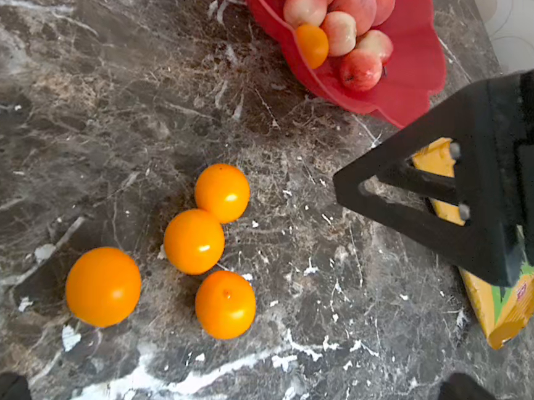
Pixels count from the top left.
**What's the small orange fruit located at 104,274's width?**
1.3 inches

